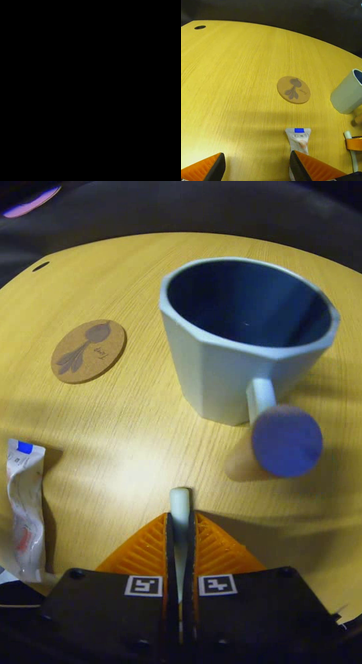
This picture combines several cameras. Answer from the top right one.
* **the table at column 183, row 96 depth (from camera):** 21.5 cm
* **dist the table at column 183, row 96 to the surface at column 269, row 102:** 18.0 cm
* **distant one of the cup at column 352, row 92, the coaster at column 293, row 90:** the coaster
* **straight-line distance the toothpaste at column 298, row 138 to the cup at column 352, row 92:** 15.4 cm
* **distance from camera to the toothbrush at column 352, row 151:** 20.1 cm
